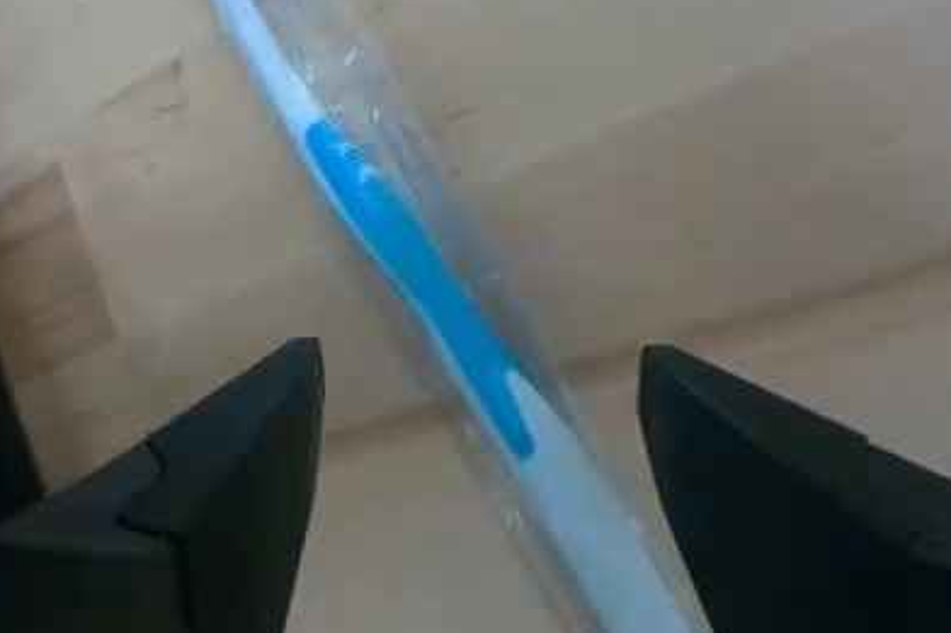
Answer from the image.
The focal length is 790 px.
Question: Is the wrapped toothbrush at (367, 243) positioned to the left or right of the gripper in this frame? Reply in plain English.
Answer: For alignment with the wrapped toothbrush at (367, 243), the direction of travel is left.

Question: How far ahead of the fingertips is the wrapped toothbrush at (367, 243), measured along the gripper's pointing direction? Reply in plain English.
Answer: The remaining forward travel before the fingers are even with the wrapped toothbrush at (367, 243) is 25 mm.

